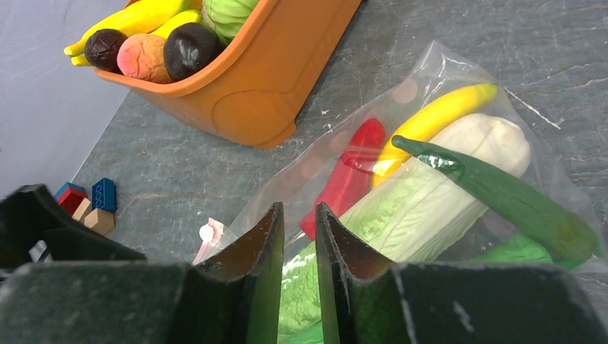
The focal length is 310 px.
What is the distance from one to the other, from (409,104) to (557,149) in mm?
149

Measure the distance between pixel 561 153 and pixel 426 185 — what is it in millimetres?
156

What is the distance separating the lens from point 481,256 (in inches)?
9.53

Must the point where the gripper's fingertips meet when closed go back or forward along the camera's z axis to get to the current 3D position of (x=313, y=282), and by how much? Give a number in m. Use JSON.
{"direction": "forward", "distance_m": 0.110}

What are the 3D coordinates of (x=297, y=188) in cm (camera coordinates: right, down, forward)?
(-0.7, 2.0, 39.0)

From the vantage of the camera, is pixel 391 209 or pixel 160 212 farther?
pixel 160 212

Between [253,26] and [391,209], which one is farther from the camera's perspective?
[253,26]

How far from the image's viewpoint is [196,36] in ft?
0.947

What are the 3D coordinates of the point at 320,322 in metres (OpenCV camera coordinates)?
(0.014, 0.120, 0.246)

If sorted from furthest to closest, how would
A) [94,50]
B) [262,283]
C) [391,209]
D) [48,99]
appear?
[48,99], [94,50], [391,209], [262,283]

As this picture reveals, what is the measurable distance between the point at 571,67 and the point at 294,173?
317 millimetres

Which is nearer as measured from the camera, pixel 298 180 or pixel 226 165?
pixel 298 180

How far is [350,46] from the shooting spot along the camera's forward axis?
0.454 meters

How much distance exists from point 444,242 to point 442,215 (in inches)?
0.97

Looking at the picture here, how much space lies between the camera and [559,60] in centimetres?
32.0

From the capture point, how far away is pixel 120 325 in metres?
0.030

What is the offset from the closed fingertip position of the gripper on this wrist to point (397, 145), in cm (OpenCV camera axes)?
(7.9, -3.9, 10.4)

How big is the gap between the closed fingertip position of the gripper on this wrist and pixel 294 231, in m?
0.224

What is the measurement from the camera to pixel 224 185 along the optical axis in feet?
1.459

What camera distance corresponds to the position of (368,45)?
0.440 m

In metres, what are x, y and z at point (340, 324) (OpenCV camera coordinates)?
(0.008, 0.030, 0.061)

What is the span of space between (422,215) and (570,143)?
177 millimetres

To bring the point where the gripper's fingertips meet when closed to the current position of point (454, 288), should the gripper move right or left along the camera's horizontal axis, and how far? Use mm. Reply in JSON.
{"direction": "right", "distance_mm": 17}

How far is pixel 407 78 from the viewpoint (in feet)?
1.266

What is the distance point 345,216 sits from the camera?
0.269m

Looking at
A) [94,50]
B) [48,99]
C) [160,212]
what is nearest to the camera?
[94,50]

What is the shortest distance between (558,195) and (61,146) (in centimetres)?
85.4
